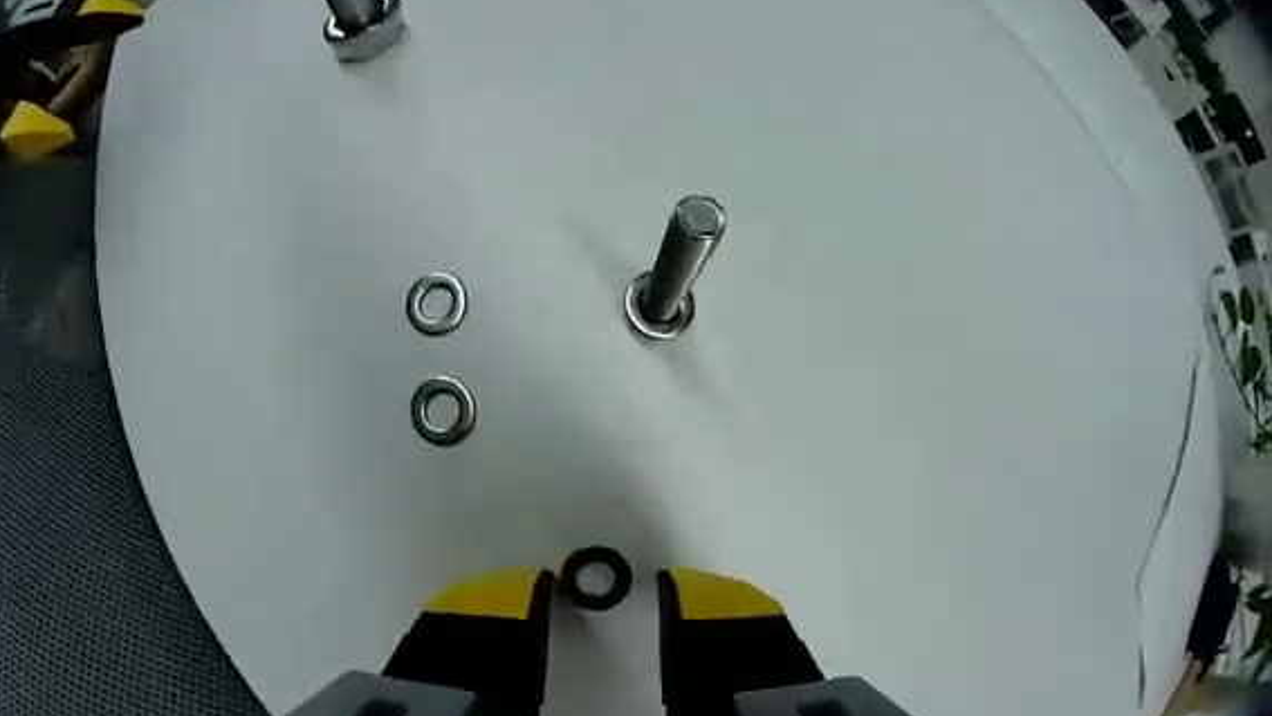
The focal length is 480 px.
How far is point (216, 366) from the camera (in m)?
0.134
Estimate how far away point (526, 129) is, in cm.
14.7
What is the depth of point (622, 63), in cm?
15.2
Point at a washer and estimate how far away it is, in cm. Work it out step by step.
Position in the image: (443, 384)
Edge pixels: (443, 375), (443, 445)
Span in pixels = 445 - 375 = 70 px
Real span: about 2.0 cm
Distance = focal length * real span / span in pixels = 480 * 2.0 / 70 = 13.7 cm
